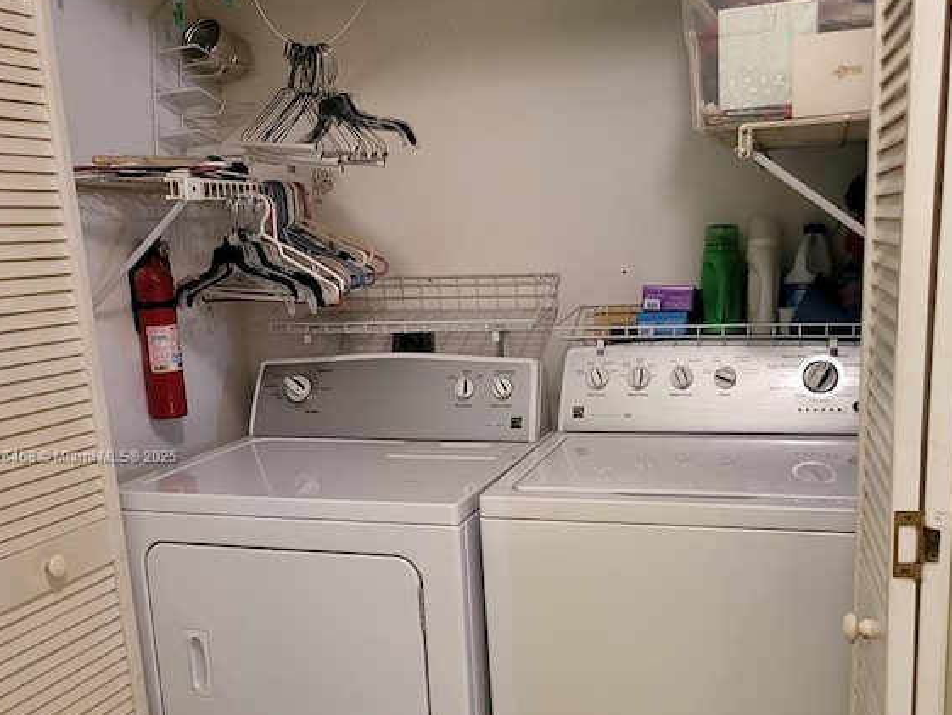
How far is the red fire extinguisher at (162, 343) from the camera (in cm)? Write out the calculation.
Opposite edges: (155, 243), (174, 421)
Physical size ≈ 39.9 cm
Apparent size = √((174 - 155)² + (421 - 243)²) = 179 px
Focal length ≈ 970 px
Distance from the camera = focal length · physical size / apparent size = 970 · 39.9 / 179 = 216.2 cm
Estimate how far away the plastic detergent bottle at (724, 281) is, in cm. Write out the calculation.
Opposite edges: (722, 223), (722, 327)
Physical size ≈ 22.5 cm
Apparent size = 327 - 223 = 104 px
Distance from the camera = focal length · physical size / apparent size = 970 · 22.5 / 104 = 209.9 cm
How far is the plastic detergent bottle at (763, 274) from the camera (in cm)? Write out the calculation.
Opposite edges: (763, 219), (763, 331)
Physical size ≈ 24.1 cm
Apparent size = 331 - 219 = 112 px
Distance from the camera = focal length · physical size / apparent size = 970 · 24.1 / 112 = 208.7 cm
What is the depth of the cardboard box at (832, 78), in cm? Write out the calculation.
Opposite edges: (832, 31), (832, 118)
Physical size ≈ 14.1 cm
Apparent size = 118 - 31 = 87 px
Distance from the camera = focal length · physical size / apparent size = 970 · 14.1 / 87 = 157.2 cm
